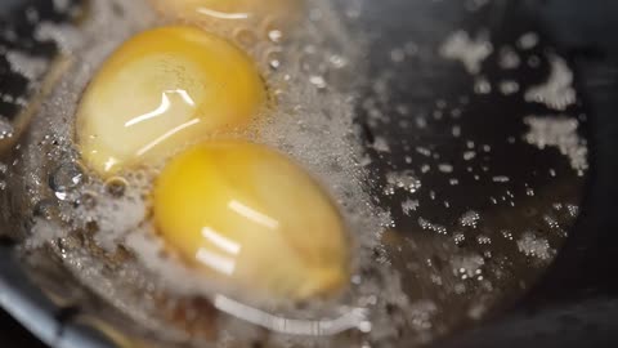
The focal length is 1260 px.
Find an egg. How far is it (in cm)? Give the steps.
Location: (251, 221)
Endpoints: (161, 174), (349, 272)
Size in the image = √((349 - 161)² + (272 - 174)²) = 212 px
True size ≈ 4.1 cm
Distance from the camera = focal length × true size / size in the image = 1260 × 4.1 / 212 = 24.4 cm
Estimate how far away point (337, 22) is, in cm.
31.0
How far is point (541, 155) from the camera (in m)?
0.285
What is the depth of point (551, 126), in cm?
29.2
